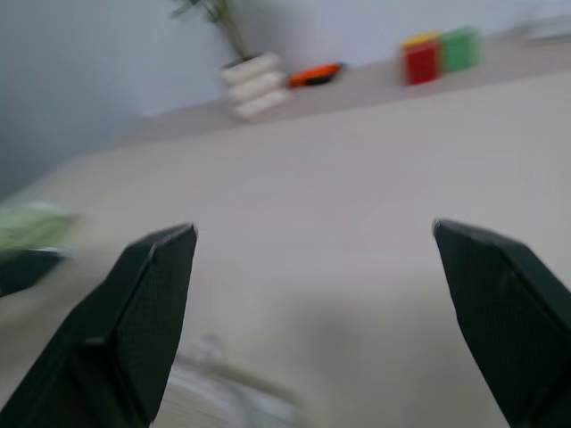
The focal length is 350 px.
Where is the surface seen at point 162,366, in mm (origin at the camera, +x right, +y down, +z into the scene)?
(-24, 32, 73)

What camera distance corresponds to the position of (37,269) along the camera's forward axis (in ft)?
0.752

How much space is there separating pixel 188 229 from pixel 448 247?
7.0 cm

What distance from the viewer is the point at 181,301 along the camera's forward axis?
0.086m

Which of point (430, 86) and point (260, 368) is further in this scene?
point (430, 86)

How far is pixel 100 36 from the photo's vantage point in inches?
30.84

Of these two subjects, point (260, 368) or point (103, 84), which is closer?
point (260, 368)

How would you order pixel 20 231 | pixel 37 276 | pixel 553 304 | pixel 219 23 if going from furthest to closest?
pixel 219 23 → pixel 20 231 → pixel 37 276 → pixel 553 304

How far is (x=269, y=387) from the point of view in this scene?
163 mm

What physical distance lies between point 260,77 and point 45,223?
34.6 centimetres

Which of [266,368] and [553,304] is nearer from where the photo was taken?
[553,304]

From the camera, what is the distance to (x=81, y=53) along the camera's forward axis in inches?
32.29

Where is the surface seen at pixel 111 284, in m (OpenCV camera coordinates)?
(-0.031, 0.013, 0.064)

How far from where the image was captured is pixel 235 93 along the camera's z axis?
535 mm

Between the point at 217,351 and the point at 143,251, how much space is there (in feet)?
0.443

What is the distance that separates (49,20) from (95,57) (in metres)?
0.124

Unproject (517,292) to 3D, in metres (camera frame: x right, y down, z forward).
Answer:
(0.044, 0.015, 0.065)

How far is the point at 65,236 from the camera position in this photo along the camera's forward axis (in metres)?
0.397

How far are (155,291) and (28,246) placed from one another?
1.255 feet

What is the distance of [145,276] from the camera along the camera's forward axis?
0.218ft

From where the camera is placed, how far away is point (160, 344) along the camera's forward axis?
7.1 cm

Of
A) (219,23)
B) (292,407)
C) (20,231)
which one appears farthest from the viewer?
(219,23)
